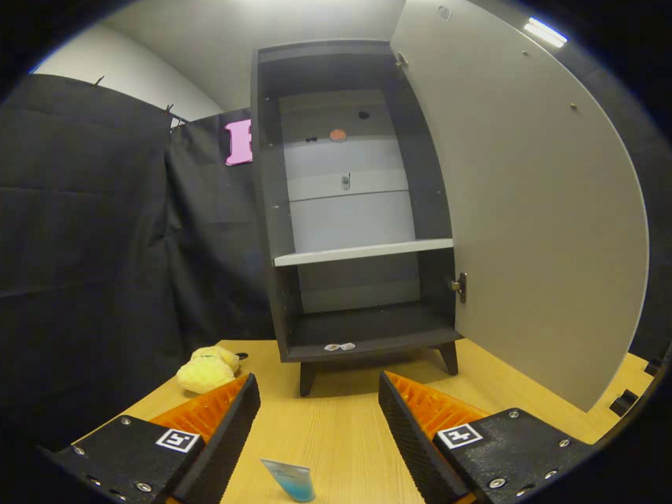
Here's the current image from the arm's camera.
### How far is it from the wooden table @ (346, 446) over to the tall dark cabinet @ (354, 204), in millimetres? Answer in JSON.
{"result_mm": 617}

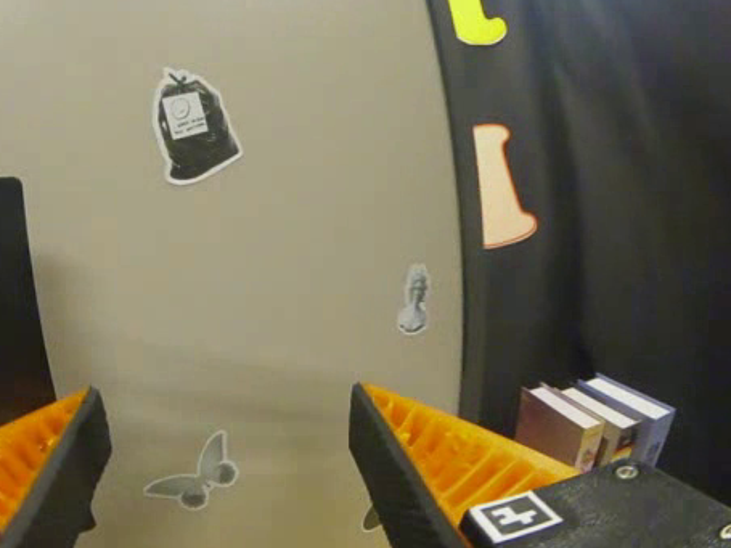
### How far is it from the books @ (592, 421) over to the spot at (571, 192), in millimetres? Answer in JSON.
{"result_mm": 710}

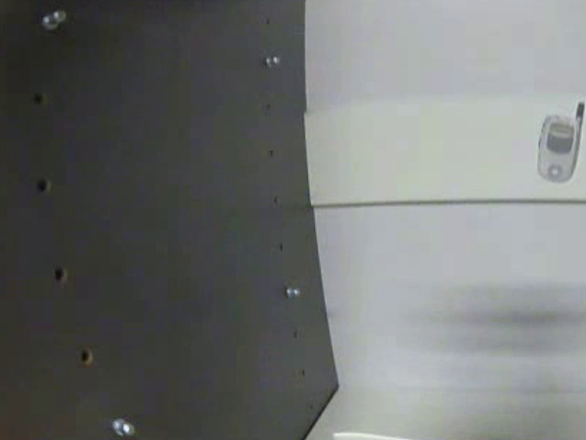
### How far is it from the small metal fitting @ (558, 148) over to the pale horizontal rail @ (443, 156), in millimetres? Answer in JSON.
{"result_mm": 68}

